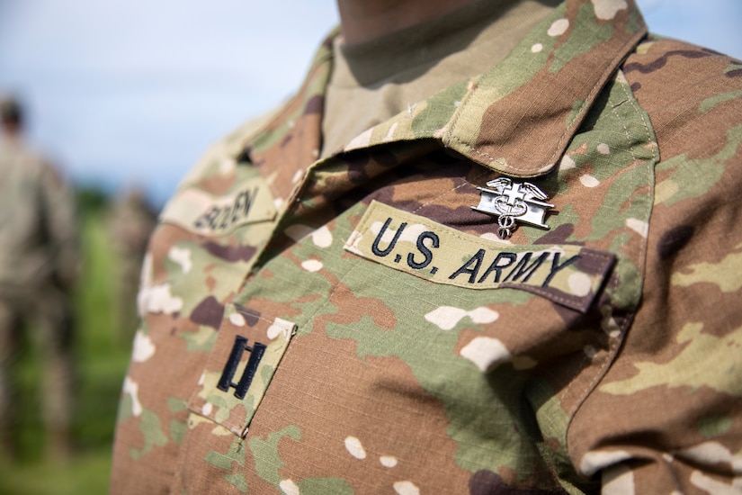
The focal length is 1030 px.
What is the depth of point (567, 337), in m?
0.438
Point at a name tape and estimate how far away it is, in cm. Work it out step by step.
Location: (220, 208)
Edges: (161, 216), (272, 202)
Span in pixels = √((272 − 161)² + (216 − 202)²) = 112 px
Actual span ≈ 6.5 cm
Depth = focal length × actual span ÷ span in pixels = 1030 × 6.5 ÷ 112 = 59.8 cm
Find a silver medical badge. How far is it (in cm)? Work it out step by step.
Location: (513, 204)
Edges: (479, 198), (553, 207)
Span in pixels = √((553 − 479)² + (207 − 198)²) = 75 px
Actual span ≈ 3.4 cm
Depth = focal length × actual span ÷ span in pixels = 1030 × 3.4 ÷ 75 = 46.7 cm
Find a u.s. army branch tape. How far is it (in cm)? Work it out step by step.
Location: (477, 257)
Edges: (353, 233), (601, 282)
Span in pixels = √((601 − 353)² + (282 − 233)²) = 253 px
Actual span ≈ 11.6 cm
Depth = focal length × actual span ÷ span in pixels = 1030 × 11.6 ÷ 253 = 47.2 cm
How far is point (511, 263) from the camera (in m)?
0.461
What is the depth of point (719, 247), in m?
0.434
